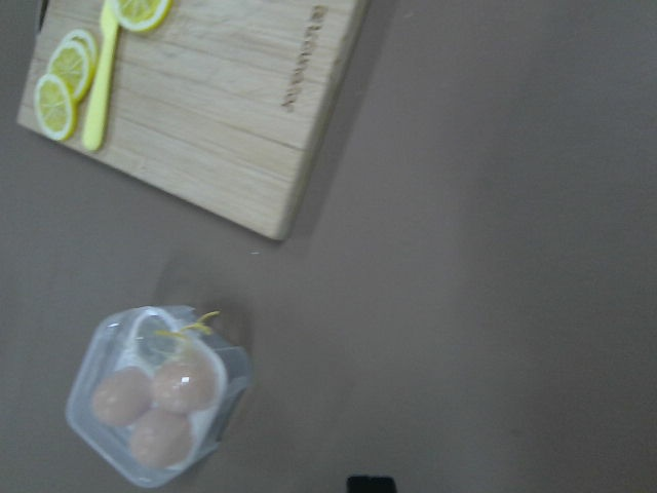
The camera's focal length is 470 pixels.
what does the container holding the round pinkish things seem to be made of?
it looks like clear plastic.
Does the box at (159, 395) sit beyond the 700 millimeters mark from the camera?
no
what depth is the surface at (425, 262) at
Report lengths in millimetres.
299 millimeters
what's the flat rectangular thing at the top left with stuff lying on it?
a cutting board
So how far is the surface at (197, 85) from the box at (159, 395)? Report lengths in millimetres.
228 millimeters
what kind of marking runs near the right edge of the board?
a line of dark lettering
